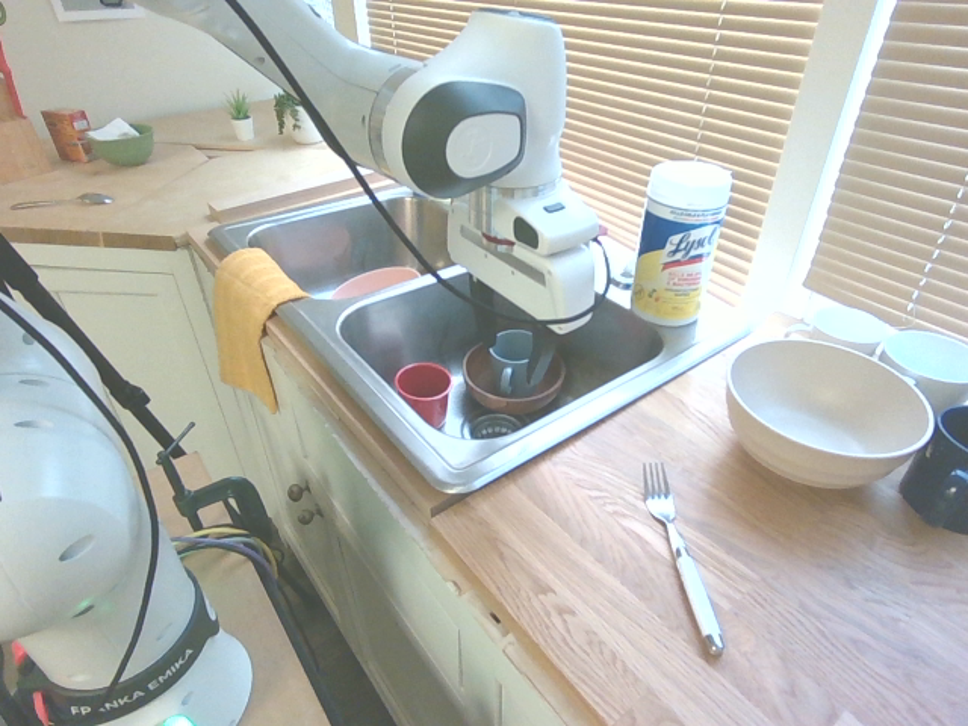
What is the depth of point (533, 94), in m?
0.467
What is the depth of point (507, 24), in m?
0.441
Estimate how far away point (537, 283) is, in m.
0.550
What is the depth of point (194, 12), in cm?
32.7
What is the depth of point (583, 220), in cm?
51.8
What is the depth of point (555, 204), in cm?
52.5
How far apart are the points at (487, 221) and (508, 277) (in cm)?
6.8
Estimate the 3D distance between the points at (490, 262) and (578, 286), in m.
0.115
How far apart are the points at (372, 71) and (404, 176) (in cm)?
9.1
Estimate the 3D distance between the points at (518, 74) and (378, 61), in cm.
11.3
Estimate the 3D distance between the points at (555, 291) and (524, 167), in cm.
10.8
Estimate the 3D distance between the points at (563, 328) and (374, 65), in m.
0.268
